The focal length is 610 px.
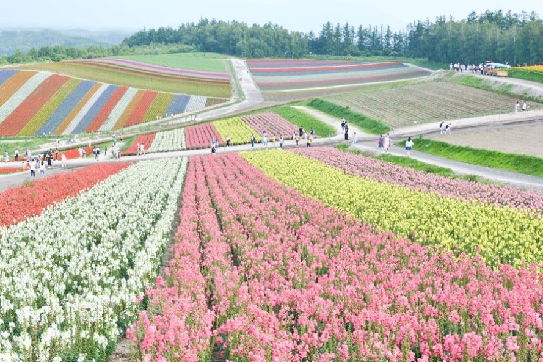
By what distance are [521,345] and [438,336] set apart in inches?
46.6

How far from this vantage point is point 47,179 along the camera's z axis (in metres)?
35.8

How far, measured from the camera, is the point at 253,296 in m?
11.6

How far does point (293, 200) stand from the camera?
81.1 ft

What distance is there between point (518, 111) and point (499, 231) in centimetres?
5767

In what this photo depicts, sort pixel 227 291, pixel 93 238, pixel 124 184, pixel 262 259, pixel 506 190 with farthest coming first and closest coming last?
pixel 124 184, pixel 506 190, pixel 93 238, pixel 262 259, pixel 227 291

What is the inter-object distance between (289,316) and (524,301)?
387cm

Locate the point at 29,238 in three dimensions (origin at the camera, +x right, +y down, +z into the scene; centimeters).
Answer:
(-804, 190, 1922)

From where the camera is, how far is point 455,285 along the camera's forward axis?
39.8 ft

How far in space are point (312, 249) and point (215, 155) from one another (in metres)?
39.5

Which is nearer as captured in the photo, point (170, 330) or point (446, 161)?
point (170, 330)

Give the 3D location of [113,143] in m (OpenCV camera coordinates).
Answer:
(-18.90, -4.45, 71.22)

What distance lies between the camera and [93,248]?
17249 mm

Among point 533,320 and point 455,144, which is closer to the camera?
point 533,320

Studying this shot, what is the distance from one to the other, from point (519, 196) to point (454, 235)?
25.2ft

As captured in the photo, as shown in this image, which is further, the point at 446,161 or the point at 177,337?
the point at 446,161

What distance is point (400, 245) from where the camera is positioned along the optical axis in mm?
16330

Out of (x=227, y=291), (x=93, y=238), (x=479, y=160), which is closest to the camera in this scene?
(x=227, y=291)

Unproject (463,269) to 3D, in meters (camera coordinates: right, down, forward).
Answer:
(4.10, 1.94, 13.54)

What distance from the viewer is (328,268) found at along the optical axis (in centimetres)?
1513

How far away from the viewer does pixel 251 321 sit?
9881 millimetres

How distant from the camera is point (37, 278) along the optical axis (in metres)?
13.9

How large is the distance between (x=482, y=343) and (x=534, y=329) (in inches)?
58.5
